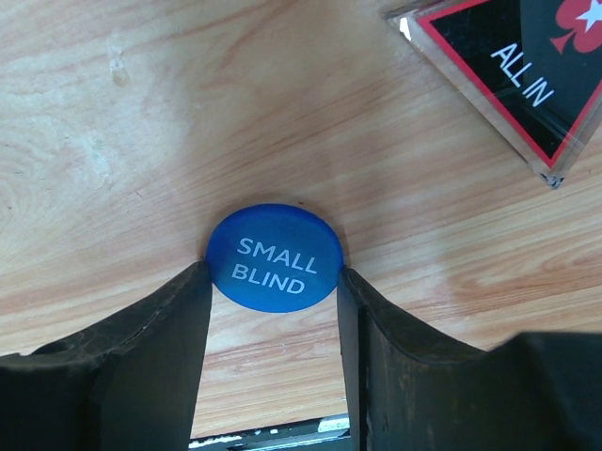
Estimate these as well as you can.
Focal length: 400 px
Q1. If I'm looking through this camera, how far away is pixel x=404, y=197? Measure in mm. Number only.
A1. 130

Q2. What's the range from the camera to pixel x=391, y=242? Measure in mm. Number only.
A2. 142

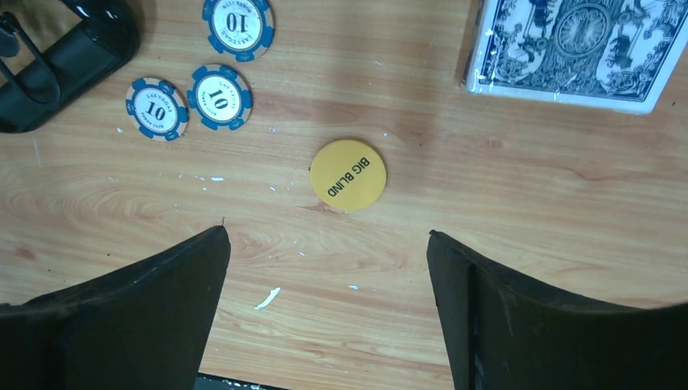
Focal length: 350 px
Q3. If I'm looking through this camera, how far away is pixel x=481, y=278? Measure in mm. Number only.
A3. 90

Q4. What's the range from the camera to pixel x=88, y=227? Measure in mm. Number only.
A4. 268

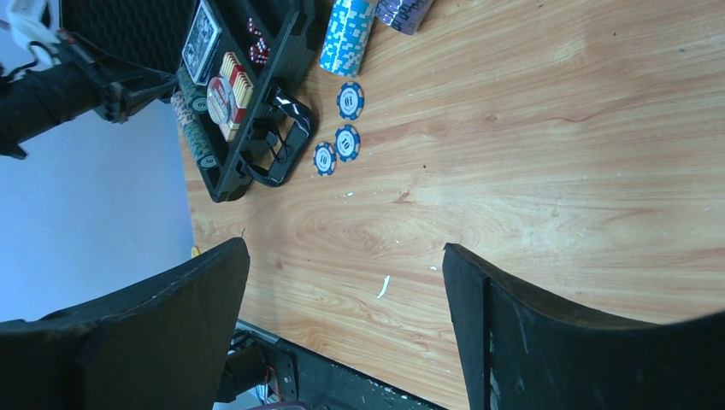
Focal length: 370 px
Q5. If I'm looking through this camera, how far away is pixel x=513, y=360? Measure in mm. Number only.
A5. 80

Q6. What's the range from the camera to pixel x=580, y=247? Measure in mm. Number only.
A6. 246

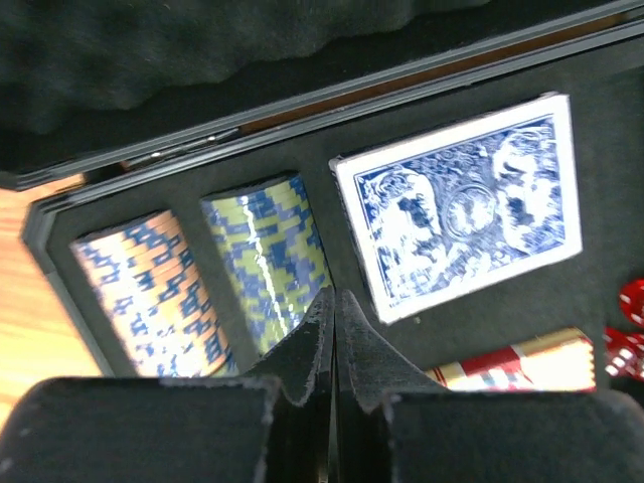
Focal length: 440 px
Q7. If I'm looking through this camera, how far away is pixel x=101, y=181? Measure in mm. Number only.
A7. 163

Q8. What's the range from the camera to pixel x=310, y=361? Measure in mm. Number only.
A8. 84

